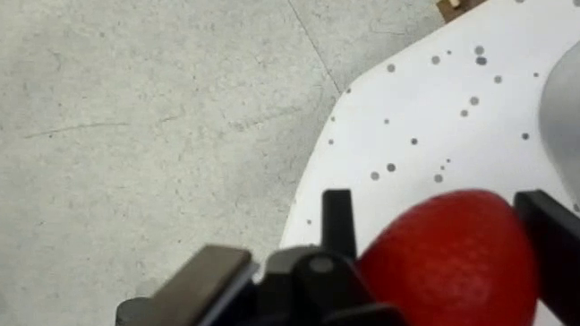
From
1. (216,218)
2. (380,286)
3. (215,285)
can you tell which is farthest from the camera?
(216,218)

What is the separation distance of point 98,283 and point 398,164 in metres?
0.849

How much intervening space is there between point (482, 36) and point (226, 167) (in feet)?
2.271

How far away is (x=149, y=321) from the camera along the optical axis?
0.354 feet

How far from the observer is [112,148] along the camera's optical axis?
934 mm

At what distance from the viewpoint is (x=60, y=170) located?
3.184 ft

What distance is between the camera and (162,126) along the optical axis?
903 mm

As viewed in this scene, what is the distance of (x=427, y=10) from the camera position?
0.754 m

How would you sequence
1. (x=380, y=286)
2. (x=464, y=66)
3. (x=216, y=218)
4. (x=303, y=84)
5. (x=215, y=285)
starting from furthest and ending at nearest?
(x=216, y=218) > (x=303, y=84) > (x=464, y=66) > (x=380, y=286) > (x=215, y=285)

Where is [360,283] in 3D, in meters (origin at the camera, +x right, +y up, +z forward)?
(0.013, -0.022, 0.118)

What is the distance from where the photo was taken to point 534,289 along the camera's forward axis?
155mm

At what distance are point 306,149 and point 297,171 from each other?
3.3 centimetres

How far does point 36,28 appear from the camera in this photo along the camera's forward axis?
926 millimetres

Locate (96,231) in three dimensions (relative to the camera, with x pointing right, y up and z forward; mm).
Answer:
(-280, -100, 977)

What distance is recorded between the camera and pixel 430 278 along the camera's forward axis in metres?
0.149

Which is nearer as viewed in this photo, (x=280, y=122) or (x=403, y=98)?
(x=403, y=98)

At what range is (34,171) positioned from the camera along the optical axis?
984mm

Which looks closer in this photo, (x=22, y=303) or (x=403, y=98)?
(x=403, y=98)

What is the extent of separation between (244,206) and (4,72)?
0.397 m

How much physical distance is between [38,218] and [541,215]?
3.127 ft

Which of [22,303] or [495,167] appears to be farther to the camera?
[22,303]

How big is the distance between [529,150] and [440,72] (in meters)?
0.039

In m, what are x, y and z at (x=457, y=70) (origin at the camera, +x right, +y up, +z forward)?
(0.057, 0.031, 0.218)
